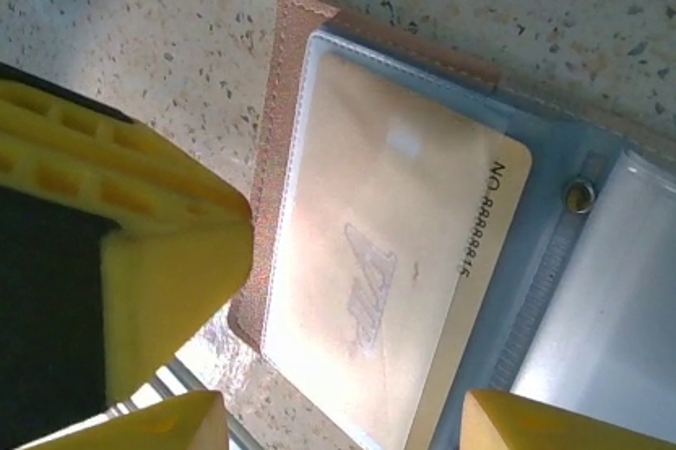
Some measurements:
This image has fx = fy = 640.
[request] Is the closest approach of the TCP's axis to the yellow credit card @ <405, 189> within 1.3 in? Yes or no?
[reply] Yes
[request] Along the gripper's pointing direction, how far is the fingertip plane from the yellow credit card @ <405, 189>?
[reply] Approx. 4.8 cm
